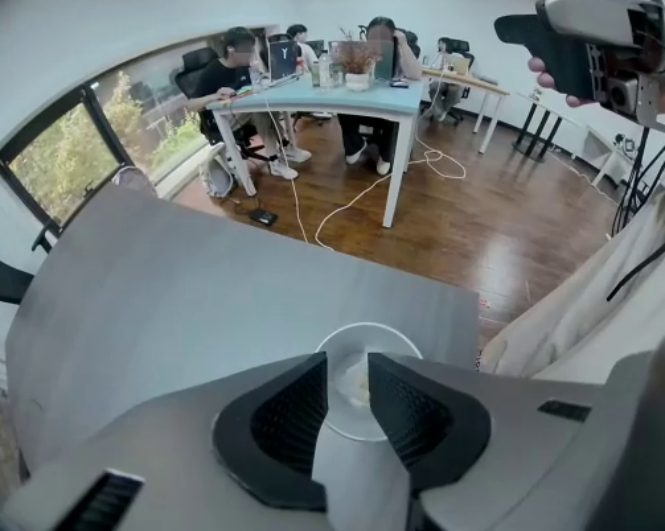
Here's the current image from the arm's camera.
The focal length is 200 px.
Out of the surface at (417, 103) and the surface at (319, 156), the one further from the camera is the surface at (319, 156).
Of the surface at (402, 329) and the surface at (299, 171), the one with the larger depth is the surface at (299, 171).
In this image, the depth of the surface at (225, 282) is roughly 25.8 centimeters.
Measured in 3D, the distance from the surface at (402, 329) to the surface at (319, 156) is 189.4 centimeters.
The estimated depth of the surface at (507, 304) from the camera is 93.7 centimeters.
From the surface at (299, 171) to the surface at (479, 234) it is 153.2 centimeters.
